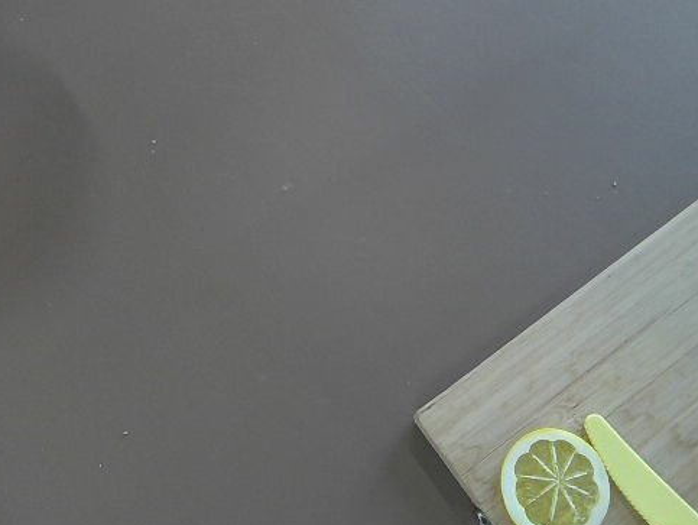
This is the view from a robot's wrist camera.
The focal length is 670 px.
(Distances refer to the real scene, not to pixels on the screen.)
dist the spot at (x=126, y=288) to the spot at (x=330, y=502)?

175 millimeters

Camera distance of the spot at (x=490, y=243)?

420 millimeters

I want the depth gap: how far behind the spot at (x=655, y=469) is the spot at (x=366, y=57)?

85 millimeters

